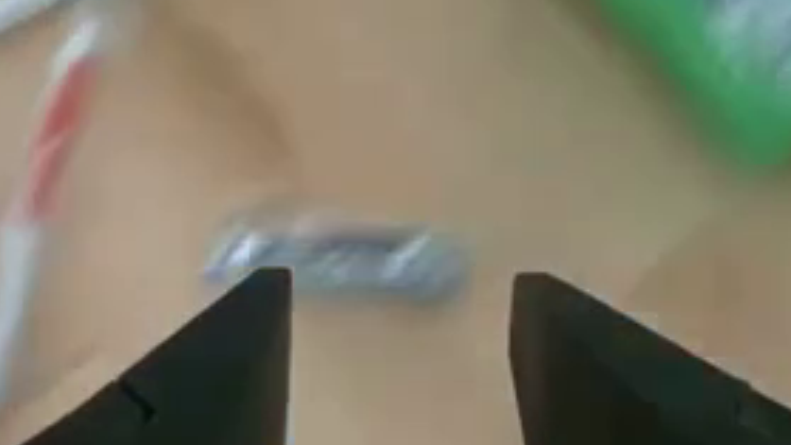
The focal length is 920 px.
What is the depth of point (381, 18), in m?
0.348
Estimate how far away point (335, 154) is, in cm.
31.8
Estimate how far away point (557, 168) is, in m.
0.302
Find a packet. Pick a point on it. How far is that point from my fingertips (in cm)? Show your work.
Where the fingertips would meet: pixel (422, 303), depth ≈ 10.9 cm
Packet: pixel (327, 256), depth ≈ 29.7 cm
Forward = object depth - fingertip depth = 29.7 - 10.9 = 18.8 cm
Right of the fingertips ≈ -1.2 cm
Down from the fingertips ≈ 1.7 cm
Distance = √(forward² + right² + down²) = √(18.8² + (-1.2)² + 1.7²) = 18.9 cm
